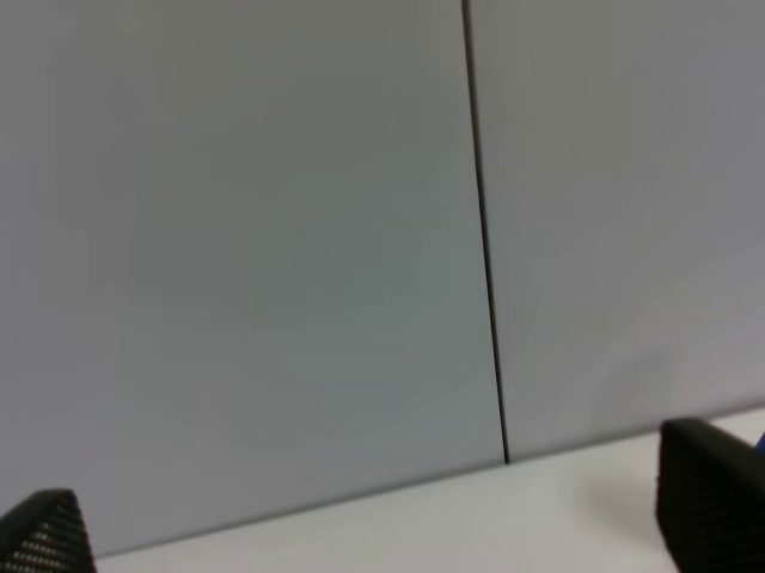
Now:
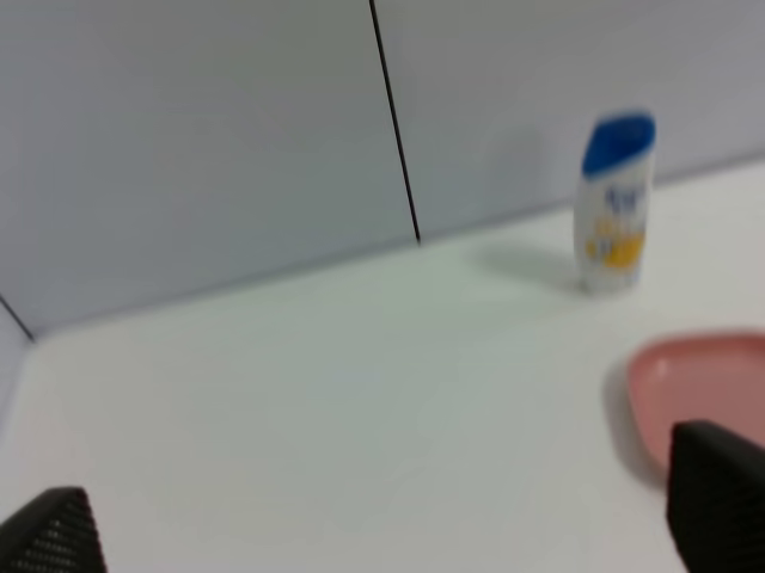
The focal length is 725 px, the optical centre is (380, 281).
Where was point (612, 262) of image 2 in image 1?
out of view
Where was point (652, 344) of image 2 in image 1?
out of view
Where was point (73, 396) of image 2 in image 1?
out of view
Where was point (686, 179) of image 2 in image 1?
out of view
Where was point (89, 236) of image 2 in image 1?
[87, 465]
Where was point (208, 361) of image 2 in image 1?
out of view
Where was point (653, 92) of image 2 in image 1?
out of view
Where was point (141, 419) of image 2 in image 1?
out of view
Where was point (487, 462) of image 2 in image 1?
out of view
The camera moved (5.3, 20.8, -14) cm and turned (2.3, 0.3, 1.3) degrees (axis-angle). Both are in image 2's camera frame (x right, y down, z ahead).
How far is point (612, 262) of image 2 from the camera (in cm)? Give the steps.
Match in image 1: out of view, so can't triangulate
Depth ~ 59.2 cm
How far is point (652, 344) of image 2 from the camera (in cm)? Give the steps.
Match in image 1: out of view, so can't triangulate
Depth ~ 56.0 cm
